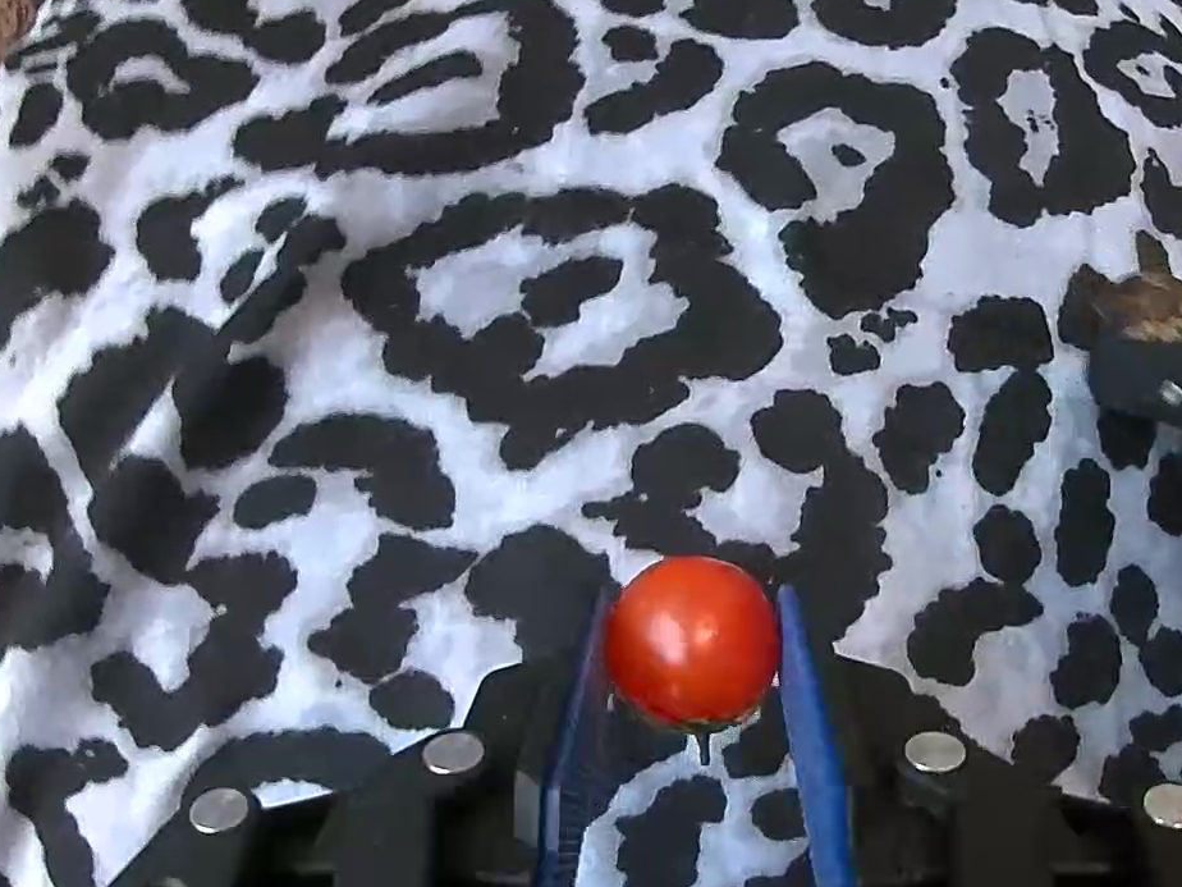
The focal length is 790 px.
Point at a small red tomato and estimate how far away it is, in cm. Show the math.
Position in the image: (690, 645)
Endpoints: (691, 557), (691, 726)
Span in the image = 726 - 557 = 169 px
True span: about 2.5 cm
Depth = focal length * true span / span in the image = 790 * 2.5 / 169 = 11.7 cm
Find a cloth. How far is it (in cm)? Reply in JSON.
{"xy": [555, 149], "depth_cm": 19.7}
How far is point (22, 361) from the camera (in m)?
0.15
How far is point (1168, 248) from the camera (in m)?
0.22
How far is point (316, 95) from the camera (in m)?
0.19
